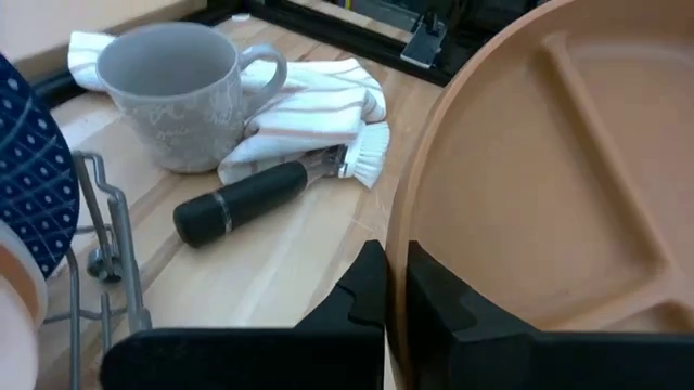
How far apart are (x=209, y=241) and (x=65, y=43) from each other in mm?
361

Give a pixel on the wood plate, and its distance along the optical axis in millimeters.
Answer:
(542,184), 127 millimeters

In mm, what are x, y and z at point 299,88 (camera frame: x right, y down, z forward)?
(-53, -115, 367)

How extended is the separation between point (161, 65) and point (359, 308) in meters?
0.318

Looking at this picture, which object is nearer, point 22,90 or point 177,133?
point 22,90

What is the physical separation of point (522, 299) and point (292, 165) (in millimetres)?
231

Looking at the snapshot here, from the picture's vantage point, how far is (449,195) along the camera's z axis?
119mm

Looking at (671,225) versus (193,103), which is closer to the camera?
(671,225)

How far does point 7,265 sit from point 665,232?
0.252 metres

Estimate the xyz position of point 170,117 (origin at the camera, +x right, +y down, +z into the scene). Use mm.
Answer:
(-131, -59, 255)

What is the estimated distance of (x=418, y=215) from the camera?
0.373ft

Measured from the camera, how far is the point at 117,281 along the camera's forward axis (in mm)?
240

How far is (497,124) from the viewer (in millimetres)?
125

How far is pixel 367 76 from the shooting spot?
487mm

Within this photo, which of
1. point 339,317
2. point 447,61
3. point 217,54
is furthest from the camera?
point 447,61

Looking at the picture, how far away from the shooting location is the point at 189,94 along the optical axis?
0.807 feet

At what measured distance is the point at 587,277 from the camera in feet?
0.414

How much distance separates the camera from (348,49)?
572mm
